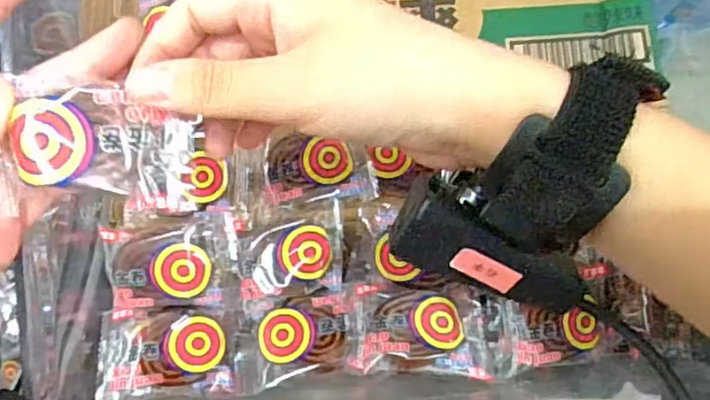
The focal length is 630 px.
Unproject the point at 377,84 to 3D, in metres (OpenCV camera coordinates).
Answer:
(0.007, -0.034, 0.182)

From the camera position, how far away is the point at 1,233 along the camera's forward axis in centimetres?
21.4

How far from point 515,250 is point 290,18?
108mm

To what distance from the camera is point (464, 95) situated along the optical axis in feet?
0.596

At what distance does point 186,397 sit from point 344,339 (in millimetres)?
78

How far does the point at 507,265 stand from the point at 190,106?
121 mm

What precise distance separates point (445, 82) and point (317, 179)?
13.6cm

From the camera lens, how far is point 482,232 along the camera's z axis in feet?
0.720

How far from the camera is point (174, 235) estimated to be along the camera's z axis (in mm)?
302

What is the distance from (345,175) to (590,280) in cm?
13.2

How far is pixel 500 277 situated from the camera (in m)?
0.225

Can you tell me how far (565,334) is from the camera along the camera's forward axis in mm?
298

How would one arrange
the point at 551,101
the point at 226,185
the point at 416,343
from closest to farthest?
the point at 551,101, the point at 416,343, the point at 226,185

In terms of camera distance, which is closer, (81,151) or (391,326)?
(81,151)

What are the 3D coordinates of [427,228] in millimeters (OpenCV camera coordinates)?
(27, 11, 230)

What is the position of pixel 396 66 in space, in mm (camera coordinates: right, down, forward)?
(12, -39, 182)

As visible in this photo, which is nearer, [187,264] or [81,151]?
[81,151]

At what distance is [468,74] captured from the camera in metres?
0.183

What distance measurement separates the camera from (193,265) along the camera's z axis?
0.296 meters

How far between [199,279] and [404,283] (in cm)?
9.9

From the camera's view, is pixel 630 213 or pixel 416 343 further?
pixel 416 343

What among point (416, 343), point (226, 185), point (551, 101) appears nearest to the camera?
point (551, 101)

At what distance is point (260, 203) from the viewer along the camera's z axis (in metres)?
0.319
